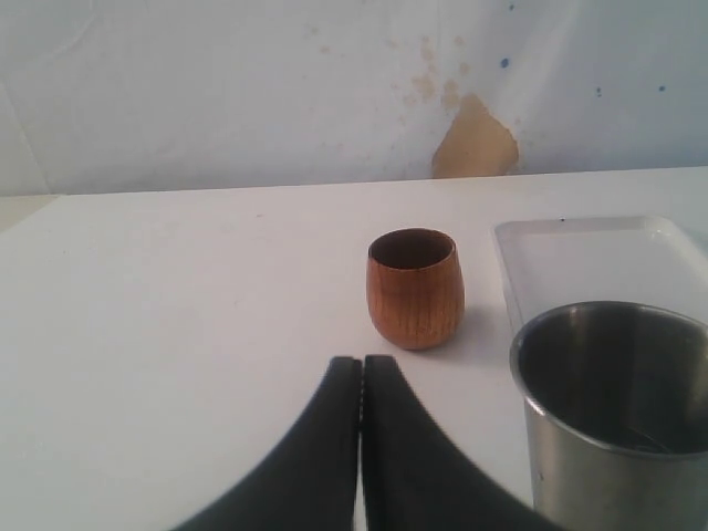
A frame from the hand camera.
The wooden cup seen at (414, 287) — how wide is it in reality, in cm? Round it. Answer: 7 centimetres
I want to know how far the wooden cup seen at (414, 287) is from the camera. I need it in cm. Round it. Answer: 38 centimetres
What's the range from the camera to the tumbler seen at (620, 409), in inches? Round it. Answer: 11 inches
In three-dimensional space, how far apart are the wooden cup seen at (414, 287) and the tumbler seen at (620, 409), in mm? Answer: 147 millimetres
